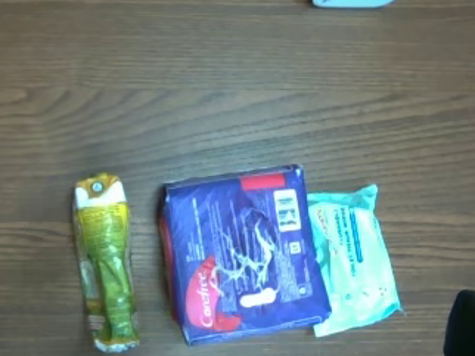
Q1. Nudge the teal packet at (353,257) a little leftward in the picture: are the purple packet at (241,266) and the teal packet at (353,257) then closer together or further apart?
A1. Closer together.

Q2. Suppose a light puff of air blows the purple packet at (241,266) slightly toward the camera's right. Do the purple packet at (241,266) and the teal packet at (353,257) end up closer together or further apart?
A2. Closer together.

